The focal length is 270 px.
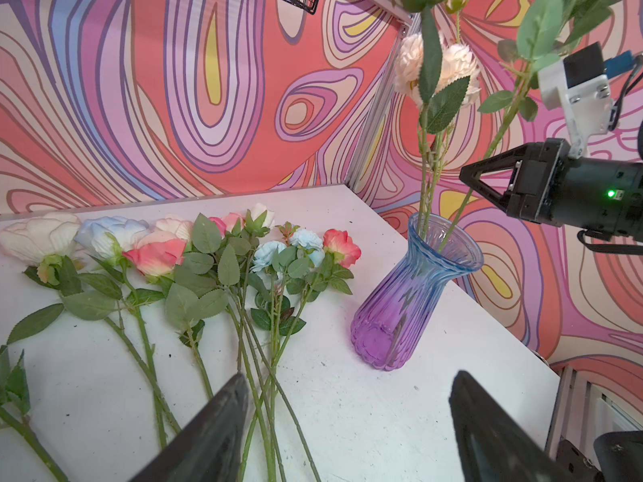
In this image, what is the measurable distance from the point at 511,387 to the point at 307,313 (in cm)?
39.2

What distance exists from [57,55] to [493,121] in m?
0.77

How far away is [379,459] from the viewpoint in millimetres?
328

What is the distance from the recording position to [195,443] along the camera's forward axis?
6.8 centimetres

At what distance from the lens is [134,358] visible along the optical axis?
34.3 centimetres

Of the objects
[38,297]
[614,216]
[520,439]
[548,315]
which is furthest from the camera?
[548,315]

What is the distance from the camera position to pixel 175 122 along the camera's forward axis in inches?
20.69

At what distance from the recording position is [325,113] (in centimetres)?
71.2

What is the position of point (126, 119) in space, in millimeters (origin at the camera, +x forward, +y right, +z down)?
(482, -322, -190)

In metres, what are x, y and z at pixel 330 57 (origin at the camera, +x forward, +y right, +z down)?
(0.628, 0.025, -0.404)

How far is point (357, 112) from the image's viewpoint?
0.77 meters

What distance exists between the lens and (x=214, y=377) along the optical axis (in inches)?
13.70

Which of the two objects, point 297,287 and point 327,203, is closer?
point 297,287

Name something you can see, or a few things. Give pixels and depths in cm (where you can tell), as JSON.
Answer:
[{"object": "table", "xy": [377, 417], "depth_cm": 36.3}, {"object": "purple-blue glass vase", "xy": [401, 309]}, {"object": "white rose stem", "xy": [501, 129]}]

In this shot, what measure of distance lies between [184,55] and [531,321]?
2.861 ft

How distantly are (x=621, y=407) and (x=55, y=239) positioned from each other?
1.01m

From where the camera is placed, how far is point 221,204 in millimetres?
607

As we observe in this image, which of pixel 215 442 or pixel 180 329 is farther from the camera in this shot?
pixel 180 329
